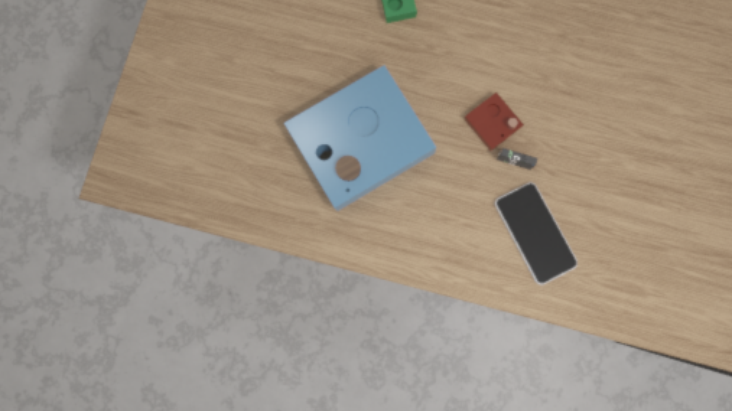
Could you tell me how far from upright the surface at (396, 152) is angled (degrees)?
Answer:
roughly 90°
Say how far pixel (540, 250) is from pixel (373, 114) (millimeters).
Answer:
roughly 327 mm
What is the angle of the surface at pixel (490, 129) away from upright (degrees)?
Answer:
roughly 89°
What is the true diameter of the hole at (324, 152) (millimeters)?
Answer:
roughly 25 mm
